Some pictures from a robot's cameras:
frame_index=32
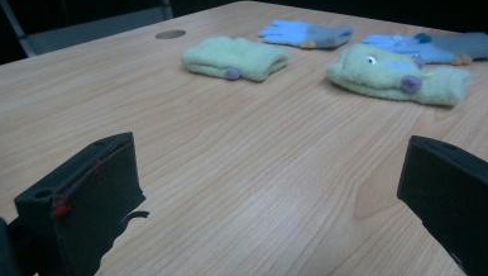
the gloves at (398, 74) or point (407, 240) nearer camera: Point (407, 240)
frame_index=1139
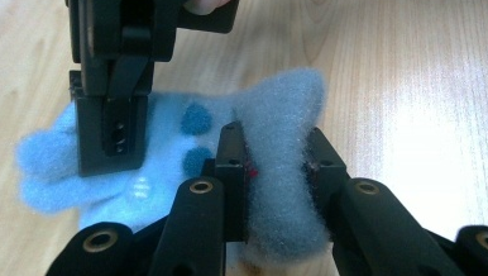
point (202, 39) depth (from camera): 8 inches
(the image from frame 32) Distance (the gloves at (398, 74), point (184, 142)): 8 inches
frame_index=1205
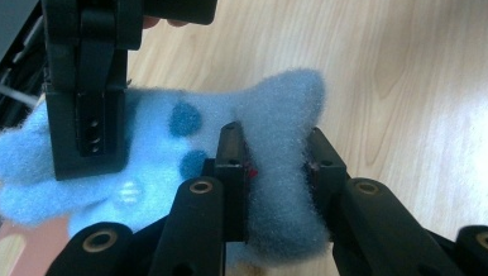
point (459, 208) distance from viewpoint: 7 inches
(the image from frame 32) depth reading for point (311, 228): 6 inches
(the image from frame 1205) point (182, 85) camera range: 13 inches
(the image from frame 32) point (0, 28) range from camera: 48 inches
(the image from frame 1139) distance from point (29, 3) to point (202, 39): 8 inches
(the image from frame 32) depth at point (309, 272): 5 inches
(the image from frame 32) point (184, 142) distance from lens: 8 inches
